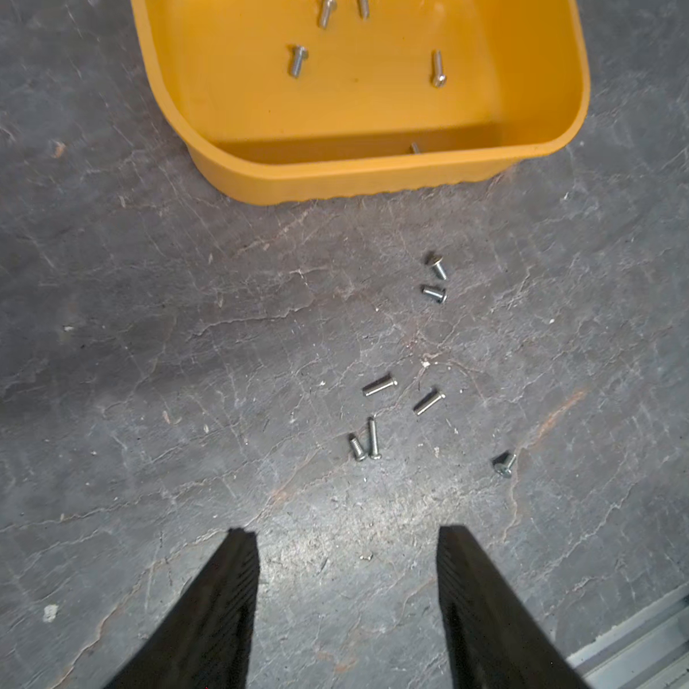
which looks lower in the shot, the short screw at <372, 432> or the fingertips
The fingertips are lower in the shot.
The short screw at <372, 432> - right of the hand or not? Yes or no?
yes
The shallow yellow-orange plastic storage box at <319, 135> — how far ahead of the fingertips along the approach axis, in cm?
Roughly 21.0 cm ahead of the tips.
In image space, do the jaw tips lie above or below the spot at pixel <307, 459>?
In the frame, the jaw tips are below the spot at pixel <307, 459>.
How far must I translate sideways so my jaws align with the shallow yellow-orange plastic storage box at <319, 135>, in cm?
For the shallow yellow-orange plastic storage box at <319, 135>: 1.4 cm left.
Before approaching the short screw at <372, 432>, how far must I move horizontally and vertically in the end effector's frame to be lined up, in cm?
Aligning the claw with the short screw at <372, 432> in the tool frame takes 2.0 cm right and 7.0 cm down.
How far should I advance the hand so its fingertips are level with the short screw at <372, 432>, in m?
0.125 m from the fingertips.
